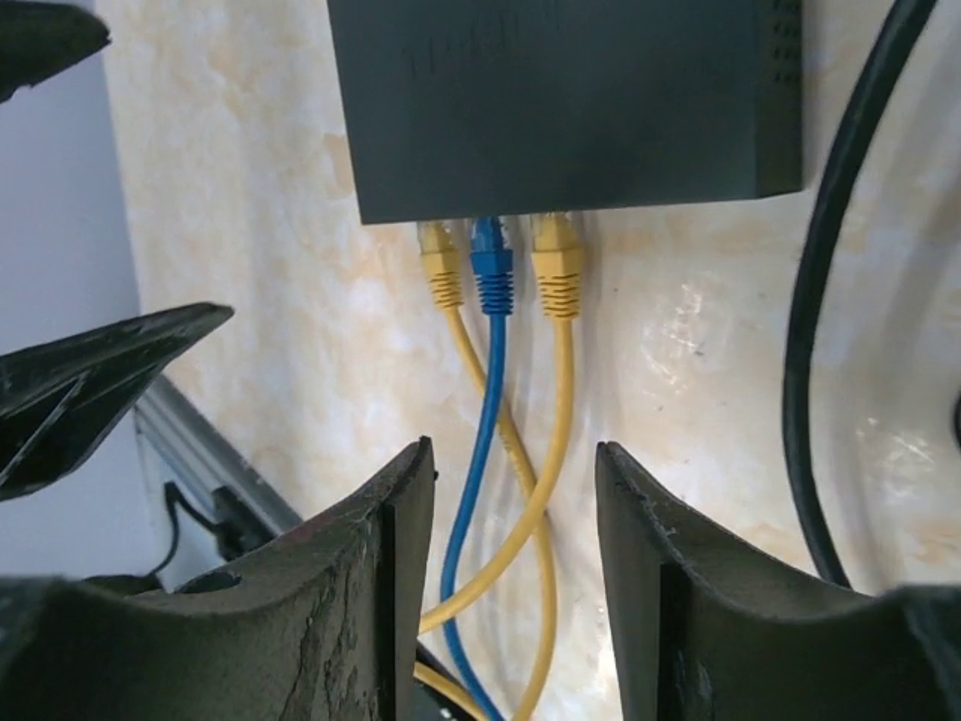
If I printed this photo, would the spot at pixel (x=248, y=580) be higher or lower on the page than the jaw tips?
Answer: Lower
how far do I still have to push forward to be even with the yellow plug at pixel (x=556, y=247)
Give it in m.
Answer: Around 0.072m
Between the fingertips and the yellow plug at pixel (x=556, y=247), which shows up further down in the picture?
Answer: The fingertips
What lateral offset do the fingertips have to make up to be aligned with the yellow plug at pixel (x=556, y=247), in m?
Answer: 0.011m to the right
